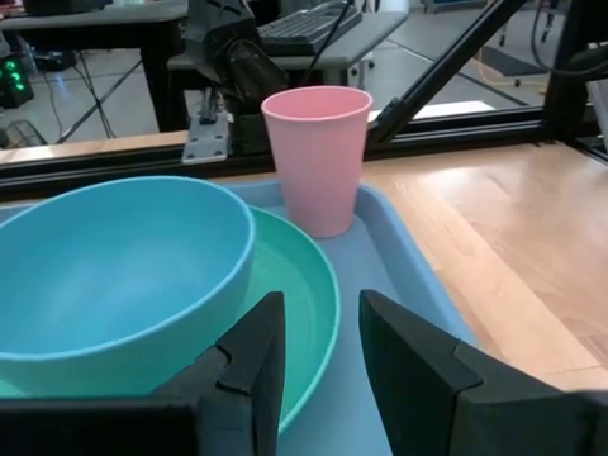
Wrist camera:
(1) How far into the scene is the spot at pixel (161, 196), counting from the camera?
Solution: 26.1 cm.
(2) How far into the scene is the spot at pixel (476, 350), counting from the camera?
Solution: 7.3 cm.
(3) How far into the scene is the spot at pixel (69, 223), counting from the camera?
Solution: 24.3 cm.
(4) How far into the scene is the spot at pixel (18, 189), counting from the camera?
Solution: 43.1 cm.
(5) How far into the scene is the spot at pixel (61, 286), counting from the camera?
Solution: 23.9 cm.
